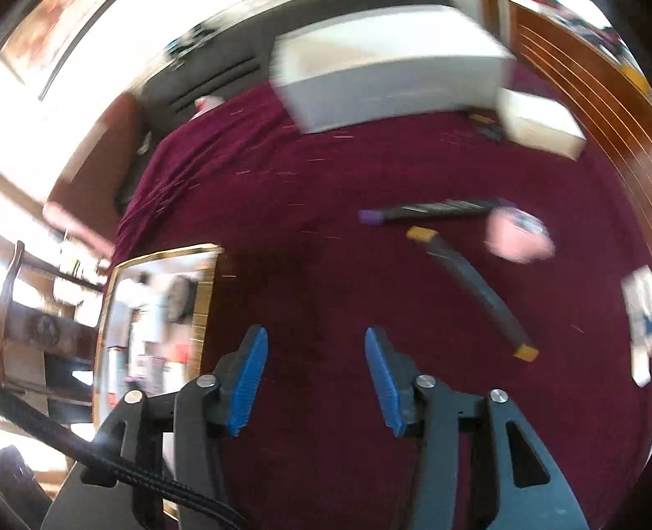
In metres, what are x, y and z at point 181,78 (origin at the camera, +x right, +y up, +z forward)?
(-0.754, 0.997, 0.921)

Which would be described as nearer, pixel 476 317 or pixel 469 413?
pixel 469 413

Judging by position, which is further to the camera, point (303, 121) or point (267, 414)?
point (303, 121)

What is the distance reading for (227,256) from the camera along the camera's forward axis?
0.961ft

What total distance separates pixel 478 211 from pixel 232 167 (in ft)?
1.089

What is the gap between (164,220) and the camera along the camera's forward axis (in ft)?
1.149

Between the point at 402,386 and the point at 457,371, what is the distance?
0.477ft

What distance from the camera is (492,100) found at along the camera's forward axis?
22.4 cm

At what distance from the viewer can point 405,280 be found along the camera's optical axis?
0.228 meters

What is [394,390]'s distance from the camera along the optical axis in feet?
0.239

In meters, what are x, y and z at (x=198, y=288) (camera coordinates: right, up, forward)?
(-0.134, -0.025, 0.246)

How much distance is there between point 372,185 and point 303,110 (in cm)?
13.2

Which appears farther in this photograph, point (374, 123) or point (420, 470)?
point (374, 123)

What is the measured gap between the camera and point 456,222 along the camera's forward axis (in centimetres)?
22.9

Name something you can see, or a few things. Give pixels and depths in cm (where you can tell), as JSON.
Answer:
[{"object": "small white packet", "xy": [643, 324]}, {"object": "smaller white box", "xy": [540, 124]}, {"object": "purple cap", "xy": [432, 209], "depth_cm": 22.8}, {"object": "wooden headboard", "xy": [598, 99]}]

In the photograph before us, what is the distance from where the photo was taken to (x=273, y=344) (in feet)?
0.795

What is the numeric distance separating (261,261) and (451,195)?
22.1cm

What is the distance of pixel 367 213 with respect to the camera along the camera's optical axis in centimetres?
25.5
